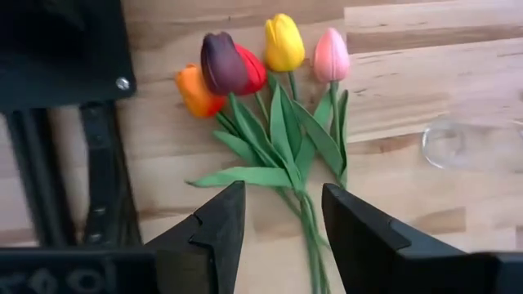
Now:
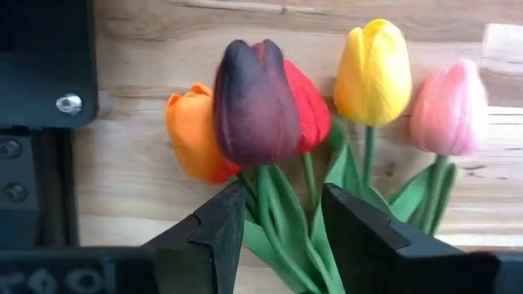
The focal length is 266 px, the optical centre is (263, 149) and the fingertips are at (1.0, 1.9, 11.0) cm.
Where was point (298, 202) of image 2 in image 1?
[260, 123]
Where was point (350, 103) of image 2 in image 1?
[273, 60]
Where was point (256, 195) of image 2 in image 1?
[233, 122]
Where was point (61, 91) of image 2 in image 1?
[116, 76]
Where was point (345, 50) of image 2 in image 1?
[265, 32]
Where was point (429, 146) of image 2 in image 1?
[322, 78]
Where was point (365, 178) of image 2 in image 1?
[294, 102]
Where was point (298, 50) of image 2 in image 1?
[242, 38]
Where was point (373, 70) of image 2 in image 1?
[280, 39]
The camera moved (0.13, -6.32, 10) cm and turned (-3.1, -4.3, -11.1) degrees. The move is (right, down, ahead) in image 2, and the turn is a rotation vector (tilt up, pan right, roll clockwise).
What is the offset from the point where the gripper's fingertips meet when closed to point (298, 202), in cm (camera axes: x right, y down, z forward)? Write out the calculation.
Match in image 1: (260, 123)
Lens distortion: small
Corrected for the turn = (260, 123) rotated by (3.1, 4.3, 11.1) degrees = (286, 110)
Parallax in y = 110 − 202 = -92 px
Pixels from centre = 110 − 149 = -39 px
Depth = (focal length × move down − pixels from centre × move ahead) / parallax = (266 × (-6.32) − (-39) × 10) / (-92) = (-1681.12 − (-390)) / (-92) = -1291.12 / (-92) = 14.0 cm
Right of the camera = (x − centre x) × depth / focal length = (298 − 263) × 14.0 / 266 = 1.8 cm
Down from the camera = (y − centre y) × depth / focal length = (202 − 149) × 14.0 / 266 = 2.8 cm
Offset = (right, down, depth) − fingertips = (1.8, 2.8, 14.0) − (1.0, 1.9, 11.0) = (0.8, 0.9, 3.0) cm
Would the fingertips close on that exact spot? no
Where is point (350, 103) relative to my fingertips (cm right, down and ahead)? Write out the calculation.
Match in image 1: (273, 60)
Lens distortion: small
Corrected for the turn = (273, 60) rotated by (3.1, 4.3, 11.1) degrees = (312, 49)
Parallax in y = 49 − 103 = -54 px
Pixels from centre = 49 − 149 = -100 px
Depth = (focal length × move down − pixels from centre × move ahead) / parallax = (266 × (-6.32) − (-100) × 10) / (-54) = (-1681.12 − (-1000)) / (-54) = -681.12 / (-54) = 12.6 cm
Right of the camera = (x − centre x) × depth / focal length = (350 − 263) × 12.6 / 266 = 4.1 cm
Down from the camera = (y − centre y) × depth / focal length = (103 − 149) × 12.6 / 266 = -2.2 cm
Offset = (right, down, depth) − fingertips = (4.1, -2.2, 12.6) − (1.0, 1.9, 11.0) = (3.1, -4.1, 1.6) cm
Would the fingertips close on that exact spot? no
